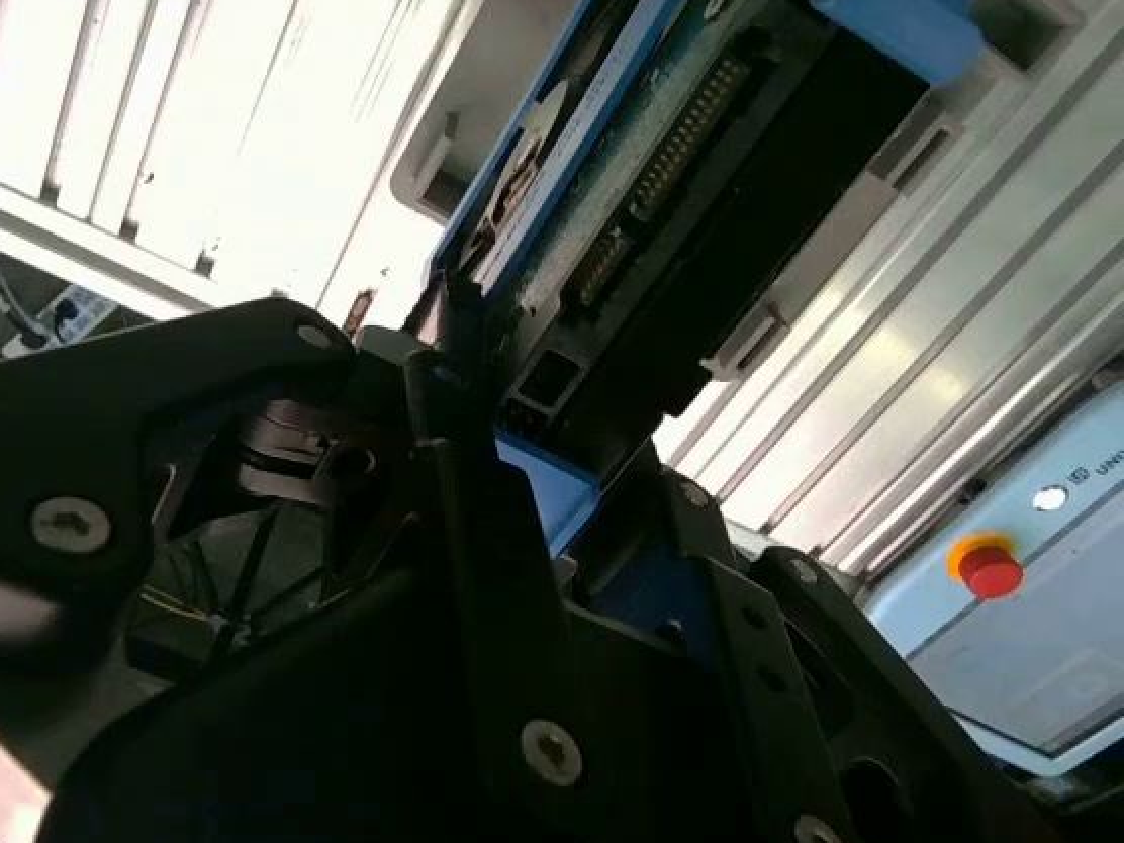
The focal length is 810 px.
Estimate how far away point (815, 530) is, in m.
0.492
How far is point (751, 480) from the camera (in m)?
0.474
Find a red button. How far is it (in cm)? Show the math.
Position in the image: (991, 575)
Endpoints: (970, 552), (1011, 594)
Size in the image = sqrt((1011 - 970)**2 + (594 - 552)**2) = 59 px
Real size ~ 3.1 cm
Distance from the camera = focal length * real size / size in the image = 810 * 3.1 / 59 = 42.6 cm
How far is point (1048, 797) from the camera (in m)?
1.802
